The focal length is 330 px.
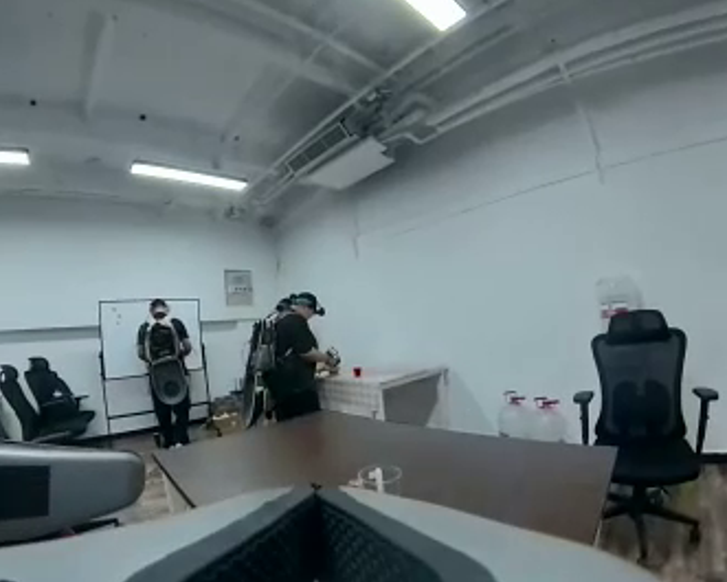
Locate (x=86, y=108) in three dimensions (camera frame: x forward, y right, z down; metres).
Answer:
(2.520, -2.715, -1.968)

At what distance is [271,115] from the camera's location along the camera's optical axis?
356.0 cm

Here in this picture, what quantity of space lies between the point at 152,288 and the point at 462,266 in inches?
161.72

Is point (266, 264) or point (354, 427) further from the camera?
point (266, 264)

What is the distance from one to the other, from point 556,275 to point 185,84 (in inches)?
152.10

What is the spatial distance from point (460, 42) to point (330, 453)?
3.32 m

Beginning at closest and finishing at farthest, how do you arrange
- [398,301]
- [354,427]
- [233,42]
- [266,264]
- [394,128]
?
1. [354,427]
2. [233,42]
3. [394,128]
4. [398,301]
5. [266,264]

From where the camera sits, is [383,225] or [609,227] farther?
[383,225]

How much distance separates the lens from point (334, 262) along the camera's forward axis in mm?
4656

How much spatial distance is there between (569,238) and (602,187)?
0.48 meters

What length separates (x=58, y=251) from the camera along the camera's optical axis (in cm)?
334.1

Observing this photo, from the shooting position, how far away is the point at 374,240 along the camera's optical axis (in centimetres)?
413.9

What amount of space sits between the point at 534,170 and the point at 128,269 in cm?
500.8

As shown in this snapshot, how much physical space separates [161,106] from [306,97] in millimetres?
1570

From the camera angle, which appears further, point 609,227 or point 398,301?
point 398,301

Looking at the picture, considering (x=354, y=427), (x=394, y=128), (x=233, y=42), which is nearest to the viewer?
(x=354, y=427)

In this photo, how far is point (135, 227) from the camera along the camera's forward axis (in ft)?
13.61

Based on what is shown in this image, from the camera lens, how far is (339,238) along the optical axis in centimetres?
459.0

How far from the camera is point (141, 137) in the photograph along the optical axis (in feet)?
10.15

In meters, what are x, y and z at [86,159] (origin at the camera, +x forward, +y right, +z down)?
(3.190, -3.333, -1.750)

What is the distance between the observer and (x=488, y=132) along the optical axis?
10.175 ft

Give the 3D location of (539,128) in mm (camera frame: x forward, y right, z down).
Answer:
(2750, 1581, -1461)

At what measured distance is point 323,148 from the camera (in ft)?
11.27
